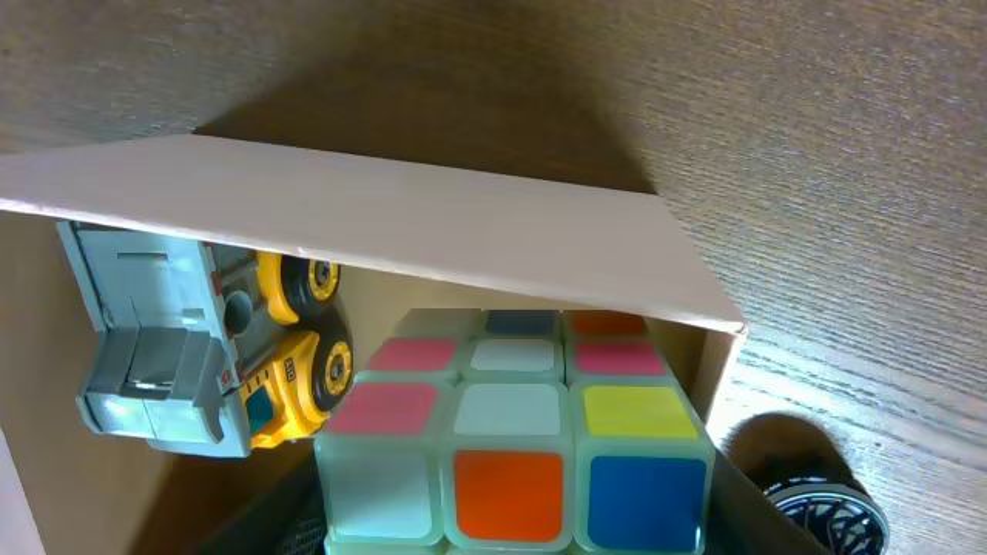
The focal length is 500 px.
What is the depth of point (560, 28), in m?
0.17
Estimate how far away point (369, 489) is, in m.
0.08
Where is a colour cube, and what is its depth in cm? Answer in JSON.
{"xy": [378, 438], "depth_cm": 7.4}
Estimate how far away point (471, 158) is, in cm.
18.6
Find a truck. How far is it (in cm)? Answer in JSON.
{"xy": [221, 378], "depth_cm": 15.0}
